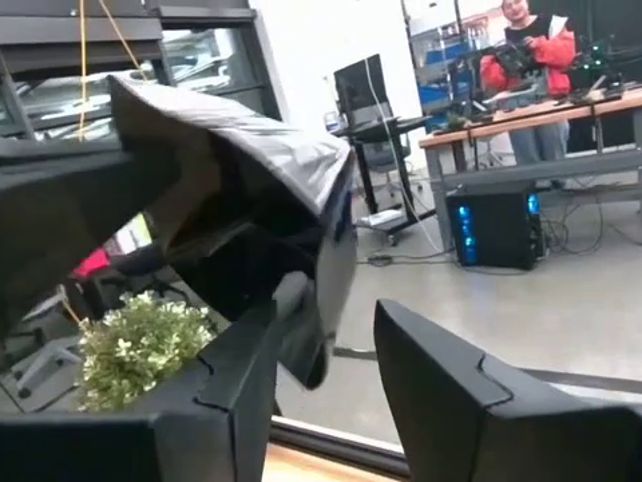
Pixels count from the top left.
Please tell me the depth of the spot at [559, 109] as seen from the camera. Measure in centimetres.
It's 257.0 cm away.
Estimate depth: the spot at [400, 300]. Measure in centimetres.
It's about 271.2 cm away.
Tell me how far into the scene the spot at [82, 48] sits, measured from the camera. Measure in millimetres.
Estimated at 3378 mm.
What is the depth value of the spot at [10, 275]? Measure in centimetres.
It's 12.6 cm away.
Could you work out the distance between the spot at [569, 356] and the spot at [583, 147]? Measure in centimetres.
Best guess: 171.5 cm.
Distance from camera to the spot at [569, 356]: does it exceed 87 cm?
Yes
